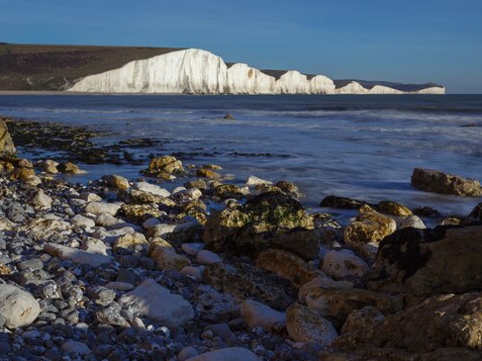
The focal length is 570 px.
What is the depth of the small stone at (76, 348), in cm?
316.4
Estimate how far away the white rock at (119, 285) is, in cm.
431.2
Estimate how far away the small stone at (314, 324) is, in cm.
370.5
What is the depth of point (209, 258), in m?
5.527
